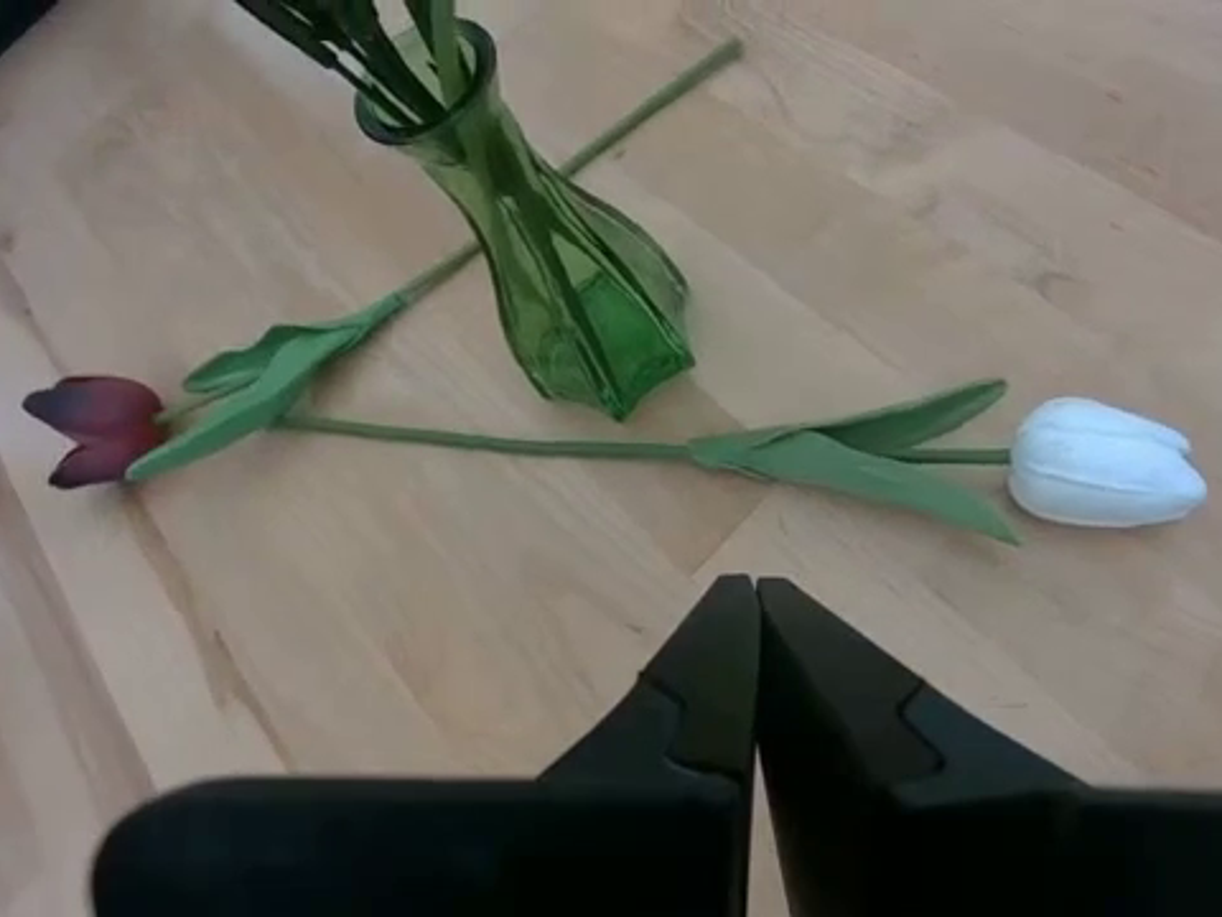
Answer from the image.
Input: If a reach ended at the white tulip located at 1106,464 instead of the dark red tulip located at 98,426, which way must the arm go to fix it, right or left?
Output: Left
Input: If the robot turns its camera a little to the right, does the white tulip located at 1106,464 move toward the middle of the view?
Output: Yes
